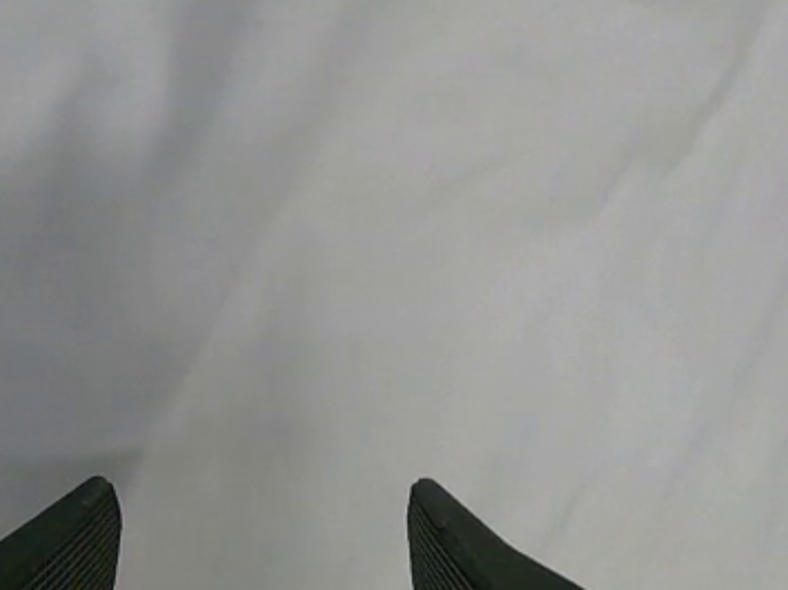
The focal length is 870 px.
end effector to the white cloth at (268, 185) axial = 87 millimetres
